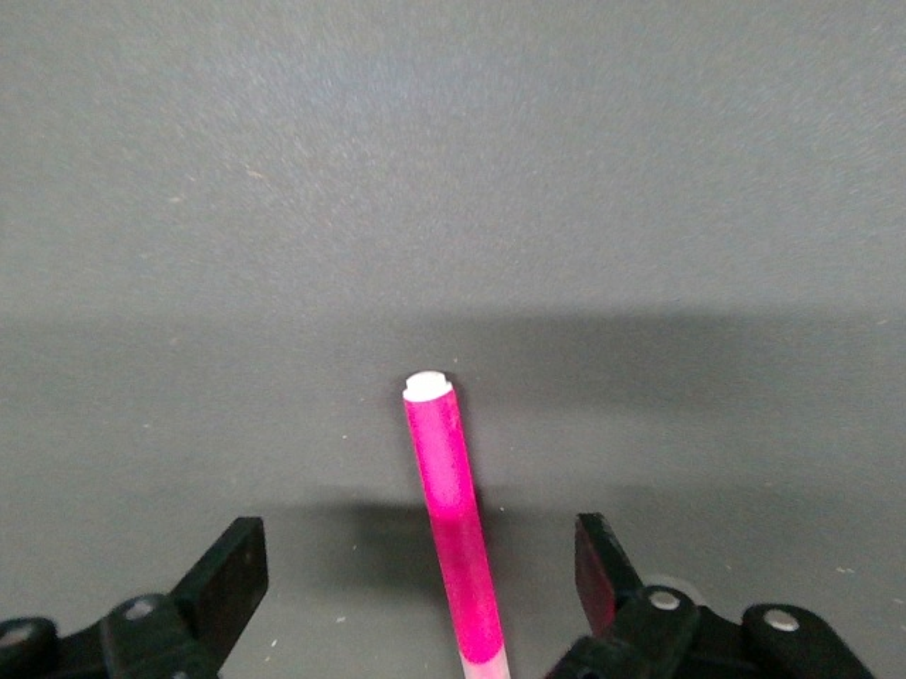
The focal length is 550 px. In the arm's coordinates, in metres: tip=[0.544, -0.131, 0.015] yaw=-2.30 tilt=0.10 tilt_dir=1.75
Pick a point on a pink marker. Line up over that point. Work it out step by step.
Pink marker: at (453, 525)
Going straight down, the gripper lands at: (430, 521)
Offset right in the image ≈ 0.009 m
Offset up in the image ≈ 0.005 m
Image right, in the arm's axes = (cos(yaw), sin(yaw)) = (cos(-2.30), sin(-2.30)) = (-0.666, -0.746)
Image up, in the arm's axes = (-sin(yaw), cos(yaw)) = (0.746, -0.666)
Move = offset right × image right + offset up × image up = 0.009 × (-0.666, -0.746) + 0.005 × (0.746, -0.666) = (-0.002, -0.010) m
Target = tip + move = (0.544, -0.131) + (-0.002, -0.010) = (0.542, -0.141) m
Distance to move = √((-0.002)² + (-0.010)²) = 0.010 m
Already lined up (within 0.02 m)? 0.010 < 0.02, so yes
